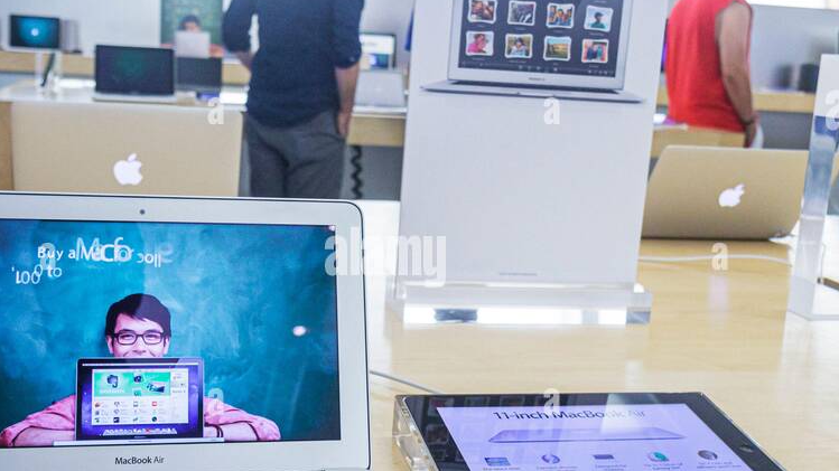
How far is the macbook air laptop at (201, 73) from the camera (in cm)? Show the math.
Edge pixels: (174, 76), (222, 76)
Real size ≈ 20.2 cm
Apparent size = 222 − 174 = 48 px
Focal length ≈ 1090 px
Depth = focal length × real size / apparent size = 1090 × 20.2 / 48 = 458.7 cm
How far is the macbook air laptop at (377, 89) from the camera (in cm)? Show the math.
Edge pixels: (356, 93), (406, 93)
Real size ≈ 20.5 cm
Apparent size = 406 − 356 = 50 px
Depth = focal length × real size / apparent size = 1090 × 20.5 / 50 = 446.9 cm
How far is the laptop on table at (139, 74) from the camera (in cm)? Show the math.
Edge pixels: (93, 70), (175, 72)
Real size ≈ 27.6 cm
Apparent size = √((175 − 93)² + (72 − 70)²) = 82 px
Depth = focal length × real size / apparent size = 1090 × 27.6 / 82 = 366.9 cm
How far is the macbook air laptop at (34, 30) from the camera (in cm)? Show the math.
Edge pixels: (8, 31), (61, 34)
Real size ≈ 26.8 cm
Apparent size = √((61 − 8)² + (34 − 31)²) = 53 px
Depth = focal length × real size / apparent size = 1090 × 26.8 / 53 = 551.2 cm
